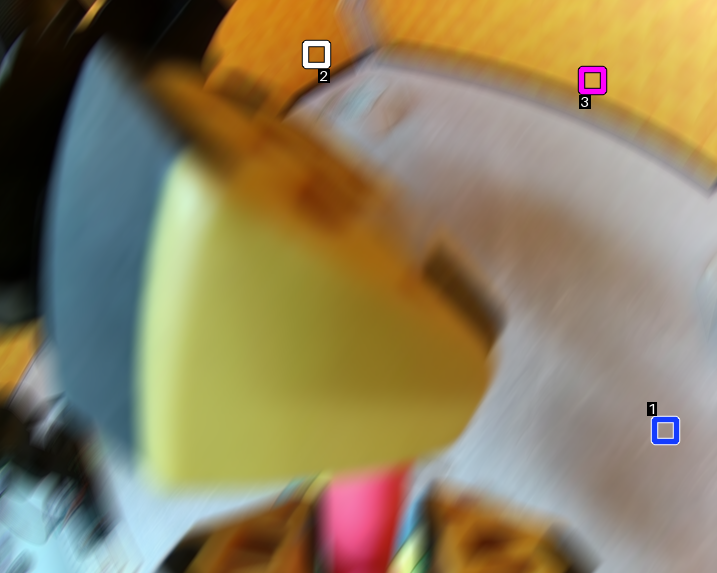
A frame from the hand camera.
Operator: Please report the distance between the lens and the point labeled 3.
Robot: Approximately 332 mm.
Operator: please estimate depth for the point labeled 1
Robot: Roughly 182 mm from the viewpoint.
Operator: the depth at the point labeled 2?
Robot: That's 552 mm.
